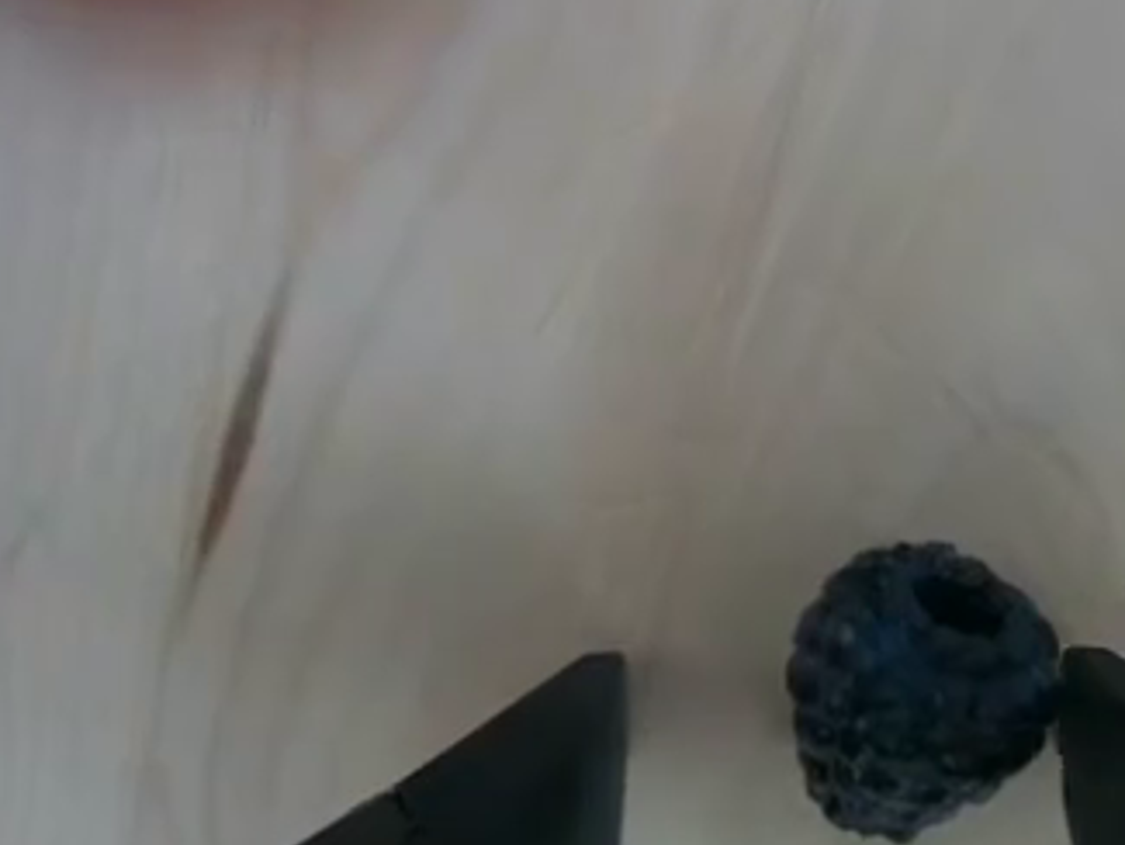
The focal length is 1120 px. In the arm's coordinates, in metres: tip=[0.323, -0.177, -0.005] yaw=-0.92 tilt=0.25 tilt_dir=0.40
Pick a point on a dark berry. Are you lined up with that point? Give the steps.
Dark berry: pixel (919, 683)
Where the gripper would land: (813, 699)
Offset right in the picture: about 0.007 m
Offset up in the picture: about 0.005 m
Picture right, in the arm's axes = (cos(yaw), sin(yaw)) = (cos(-0.92), sin(-0.92)) = (0.606, -0.796)
Picture up, in the arm's axes = (-sin(yaw), cos(yaw)) = (0.796, 0.606)
Move = offset right * picture right + offset up * picture up = 0.007 * (0.606, -0.796) + 0.005 * (0.796, 0.606) = (0.008, -0.003) m
New position = tip + move = (0.323, -0.177) + (0.008, -0.003) = (0.331, -0.180) m
Distance to move = sqrt(0.008^2 + (-0.003)^2) = 0.009 m
Lined up (within 0.02 m)? 0.009 < 0.02, so yes
